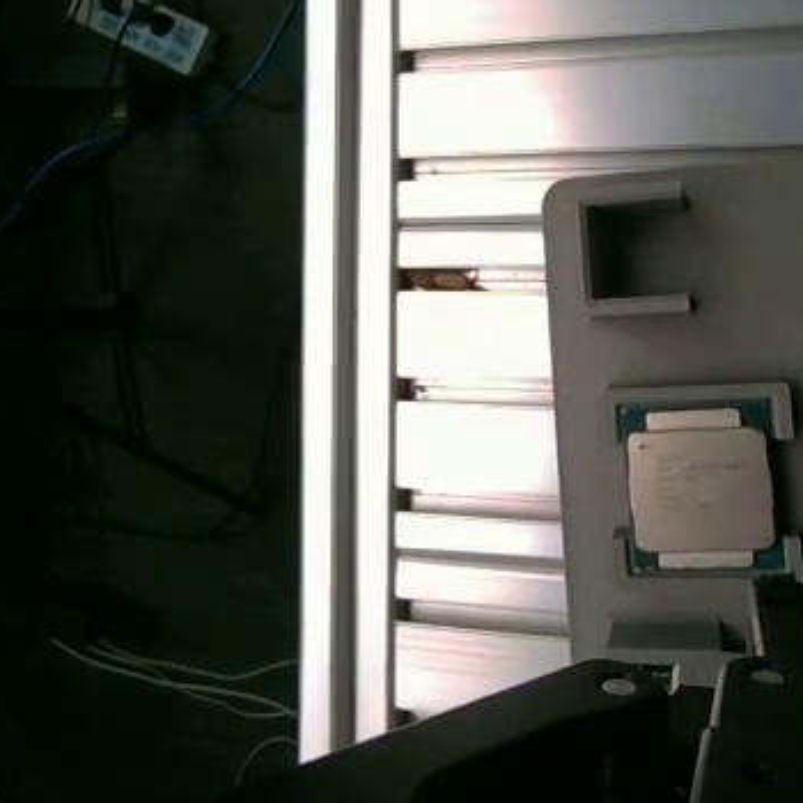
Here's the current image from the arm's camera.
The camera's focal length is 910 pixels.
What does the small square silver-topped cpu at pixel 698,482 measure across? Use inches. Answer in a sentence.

Width-wise, the small square silver-topped cpu at pixel 698,482 comes in at 1.7 inches.

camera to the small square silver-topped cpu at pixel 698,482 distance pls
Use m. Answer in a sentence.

Seen from the camera, the small square silver-topped cpu at pixel 698,482 lies at a depth of 0.279 metres.

